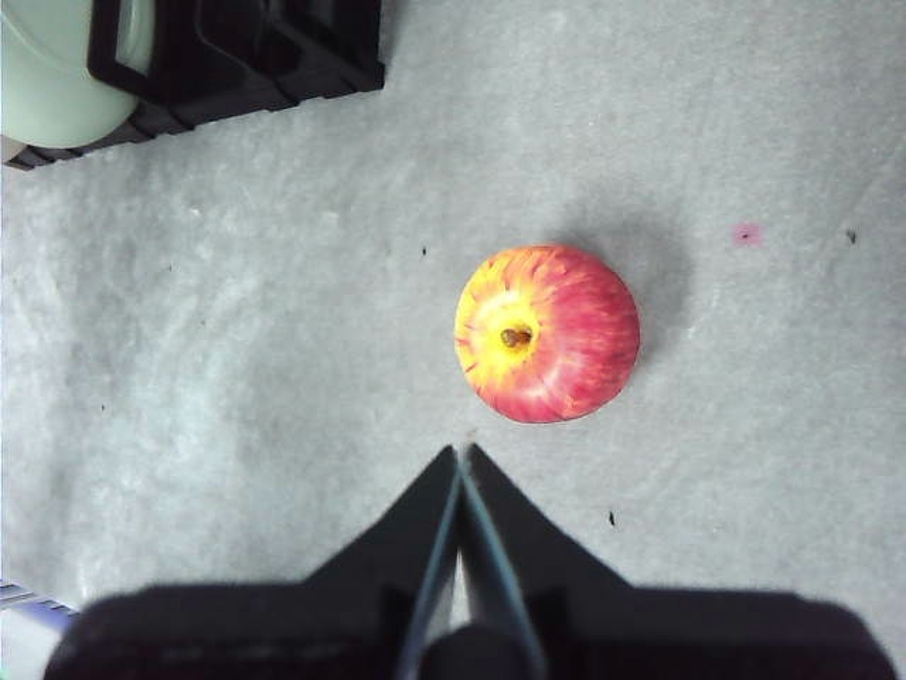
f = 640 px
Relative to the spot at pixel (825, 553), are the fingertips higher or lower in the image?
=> Higher
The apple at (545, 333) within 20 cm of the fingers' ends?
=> Yes
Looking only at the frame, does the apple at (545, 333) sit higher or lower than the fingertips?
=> Higher
